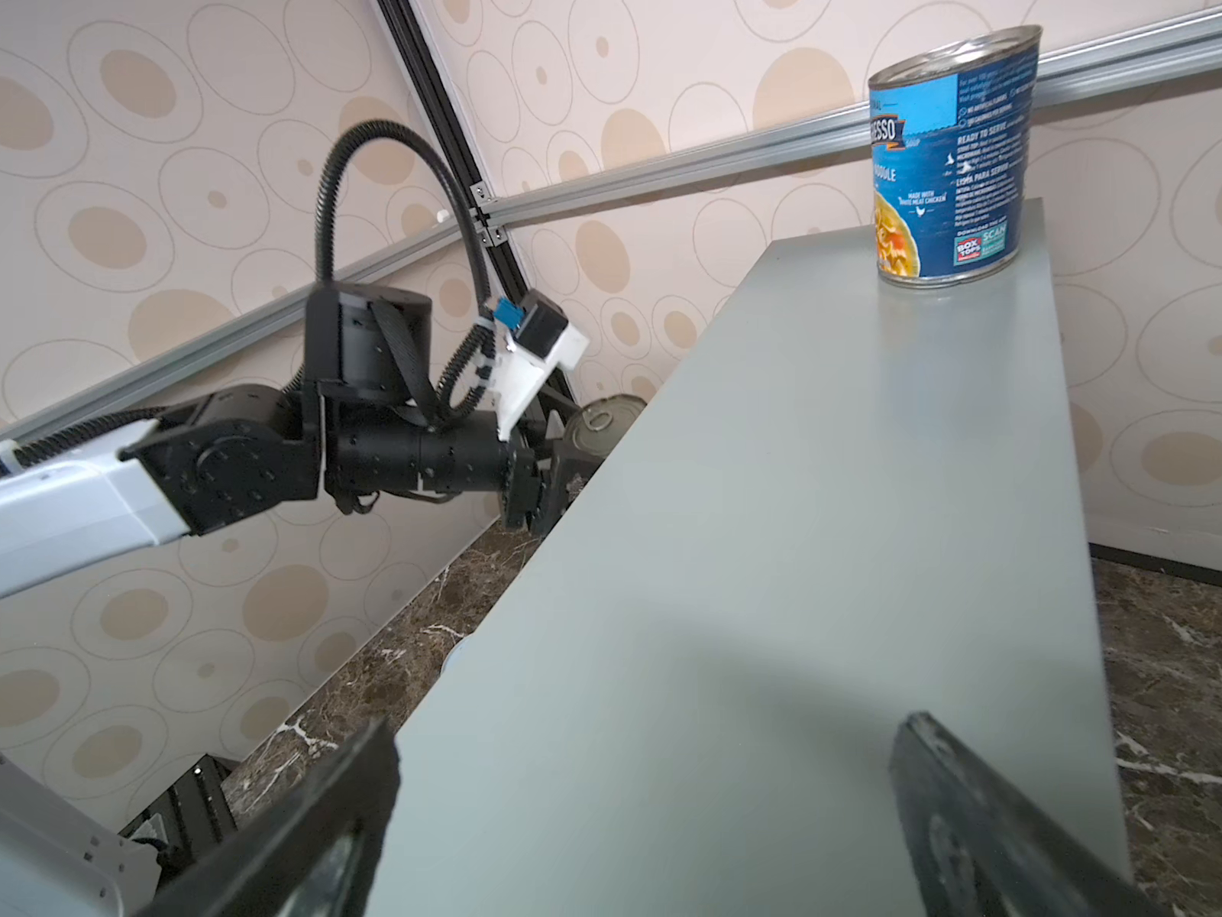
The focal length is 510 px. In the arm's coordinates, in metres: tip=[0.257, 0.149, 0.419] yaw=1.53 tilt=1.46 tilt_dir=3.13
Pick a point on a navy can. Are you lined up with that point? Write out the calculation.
Navy can: at (951, 100)
Going straight down, the gripper lands at: (712, 880)
Gap right in the picture ≈ 0.181 m
Gap up in the picture ≈ 0.266 m
Picture right, in the arm's axes = (cos(yaw), sin(yaw)) = (cos(1.53), sin(1.53)) = (0.041, 0.999)
Picture up, in the arm's axes = (-sin(yaw), cos(yaw)) = (-0.999, 0.041)
Move = gap right · picture right + gap up · picture up = 0.181 · (0.041, 0.999) + 0.266 · (-0.999, 0.041) = (-0.258, 0.192) m
Goal = tip + move = (0.257, 0.149) + (-0.258, 0.192) = (-0.001, 0.341) m
Distance to move = √((-0.258)² + 0.192²) = 0.322 m
Lined up (within 0.02 m)? 0.322 ≥ 0.02, so no
